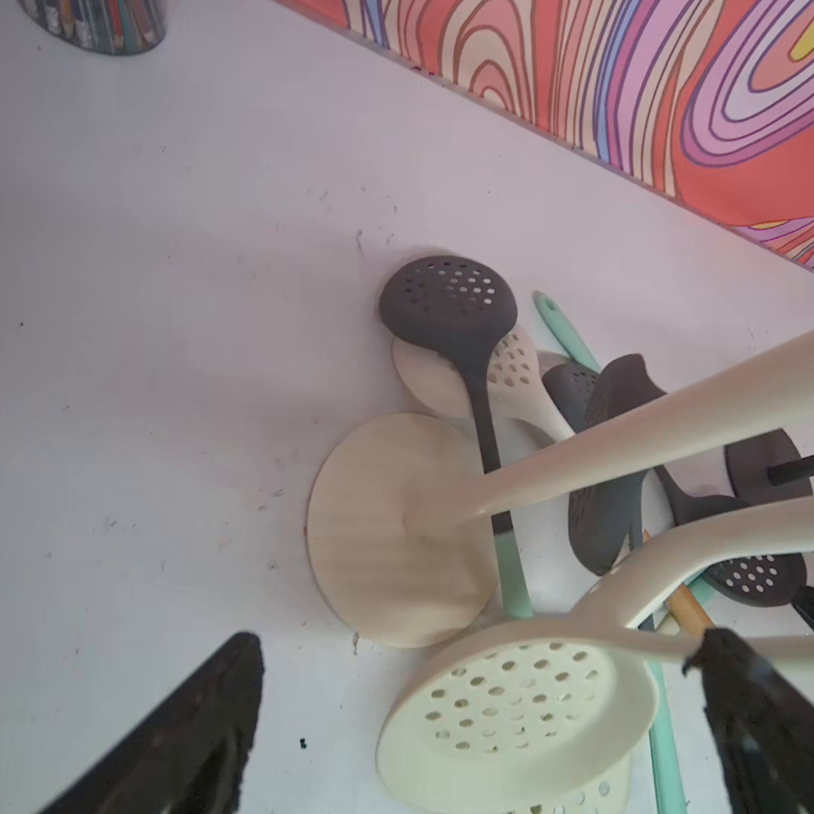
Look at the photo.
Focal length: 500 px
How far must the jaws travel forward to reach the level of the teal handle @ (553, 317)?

Estimated 368 mm.

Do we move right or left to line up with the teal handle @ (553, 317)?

Right, I think.

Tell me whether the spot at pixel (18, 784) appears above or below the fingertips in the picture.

The spot at pixel (18, 784) appears below the fingertips in the picture.

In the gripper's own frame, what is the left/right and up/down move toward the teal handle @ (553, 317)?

Move the gripper 68 mm to the right and 70 mm down.

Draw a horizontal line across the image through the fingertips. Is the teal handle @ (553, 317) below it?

No.

